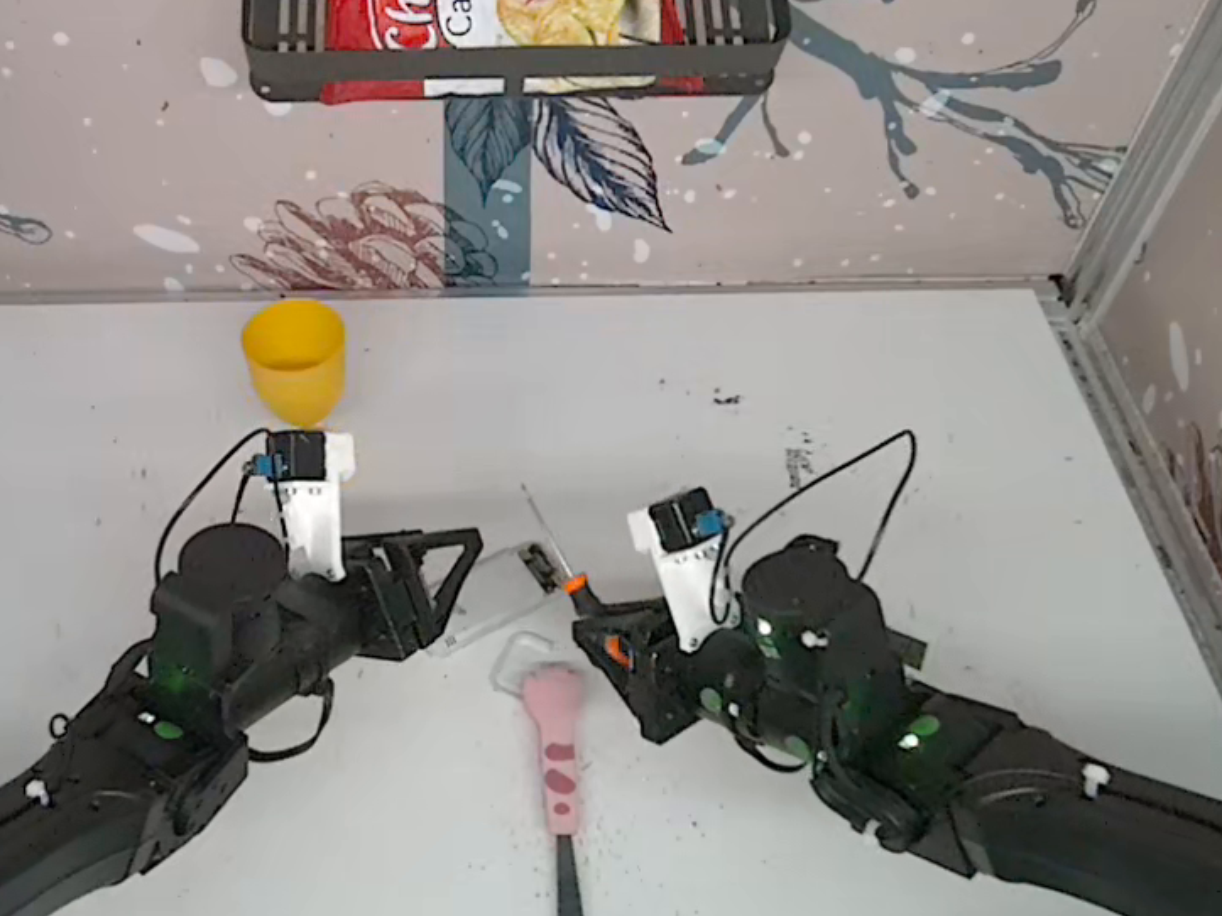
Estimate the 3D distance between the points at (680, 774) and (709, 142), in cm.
58.3
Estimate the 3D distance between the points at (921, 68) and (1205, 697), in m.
0.571
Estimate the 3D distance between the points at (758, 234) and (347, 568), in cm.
68.5
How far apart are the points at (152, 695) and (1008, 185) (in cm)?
95.7
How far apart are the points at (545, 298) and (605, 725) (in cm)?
48.5
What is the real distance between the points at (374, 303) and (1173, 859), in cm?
88.7
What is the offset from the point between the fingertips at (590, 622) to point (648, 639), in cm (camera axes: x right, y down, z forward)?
2.5, -0.5, -8.3
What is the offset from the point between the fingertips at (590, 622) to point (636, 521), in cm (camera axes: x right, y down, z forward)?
1.8, -7.7, -8.0
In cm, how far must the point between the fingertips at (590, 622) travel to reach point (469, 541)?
12.1
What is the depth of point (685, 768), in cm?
91.9
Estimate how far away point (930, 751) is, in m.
0.625
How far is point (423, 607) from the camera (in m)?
0.733
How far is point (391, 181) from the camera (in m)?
1.185
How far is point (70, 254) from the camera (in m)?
1.235
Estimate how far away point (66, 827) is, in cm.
55.5
